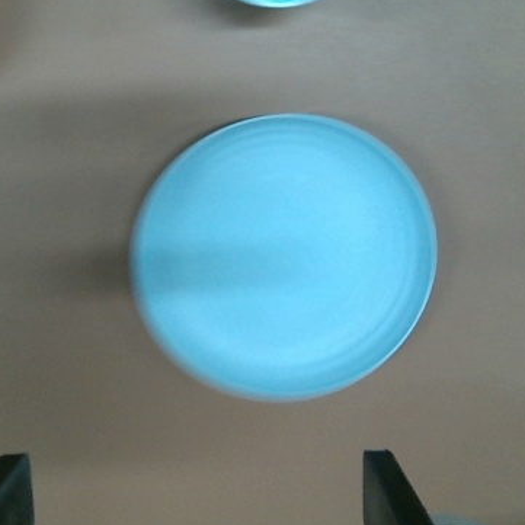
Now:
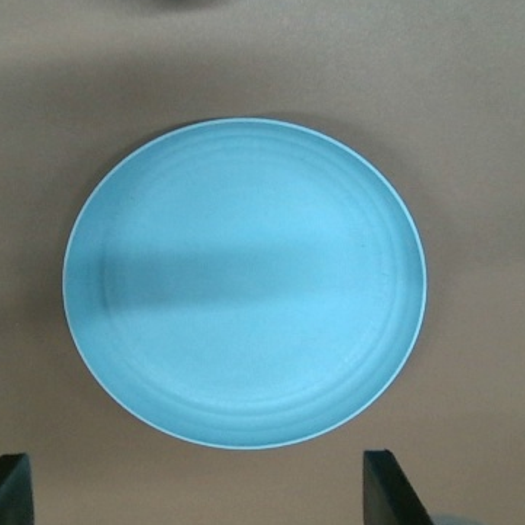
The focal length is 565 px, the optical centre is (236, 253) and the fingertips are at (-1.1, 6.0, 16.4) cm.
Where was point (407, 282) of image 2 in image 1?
[419, 259]
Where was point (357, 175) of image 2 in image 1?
[381, 166]
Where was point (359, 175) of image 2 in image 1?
[383, 166]
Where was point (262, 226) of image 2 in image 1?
[299, 208]
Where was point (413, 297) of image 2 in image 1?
[423, 272]
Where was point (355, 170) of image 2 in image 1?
[380, 163]
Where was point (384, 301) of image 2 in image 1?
[399, 274]
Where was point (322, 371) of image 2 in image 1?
[343, 334]
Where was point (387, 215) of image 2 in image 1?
[404, 202]
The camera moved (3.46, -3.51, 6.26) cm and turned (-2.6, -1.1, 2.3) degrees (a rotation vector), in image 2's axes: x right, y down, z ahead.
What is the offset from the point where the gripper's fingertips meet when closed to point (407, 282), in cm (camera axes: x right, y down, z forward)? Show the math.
In image 1: (419, 259)
Lens distortion: small
Corrected for the turn = (419, 259) rotated by (2.6, 1.1, -2.3) degrees = (431, 226)
Parallax in y = 226 - 282 = -56 px
Pixels from centre = 226 - 253 = -27 px
Depth = (focal length * move down - pixels from centre * move ahead) / parallax = (565 * (-3.51) - (-27) * 6.26) / (-56) = (-1983.15 - (-169.02)) / (-56) = -1814.13 / (-56) = 32.4 cm
Right of the camera = (x - centre x) * depth / focal length = (407 - 236) * 32.4 / 565 = 9.8 cm
Down from the camera = (y - centre y) * depth / focal length = (282 - 253) * 32.4 / 565 = 1.7 cm
From the fingertips = (right, down, depth) - fingertips = (9.8, 1.7, 32.4) - (-1.1, 6.0, 16.4) = (10.9, -4.3, 16.0) cm
Between the fingers? no
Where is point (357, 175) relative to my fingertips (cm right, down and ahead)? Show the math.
In image 1: (381, 166)
Lens distortion: small
Corrected for the turn = (381, 166) rotated by (2.6, 1.1, -2.3) degrees = (390, 133)
Parallax in y = 133 - 175 = -42 px
Pixels from centre = 133 - 253 = -120 px
Depth = (focal length * move down - pixels from centre * move ahead) / parallax = (565 * (-3.51) - (-120) * 6.26) / (-42) = (-1983.15 - (-751.2)) / (-42) = -1231.95 / (-42) = 29.3 cm
Right of the camera = (x - centre x) * depth / focal length = (357 - 236) * 29.3 / 565 = 6.3 cm
Down from the camera = (y - centre y) * depth / focal length = (175 - 253) * 29.3 / 565 = -4.0 cm
From the fingertips = (right, down, depth) - fingertips = (6.3, -4.0, 29.3) - (-1.1, 6.0, 16.4) = (7.4, -10.0, 12.9) cm
Between the fingers? no
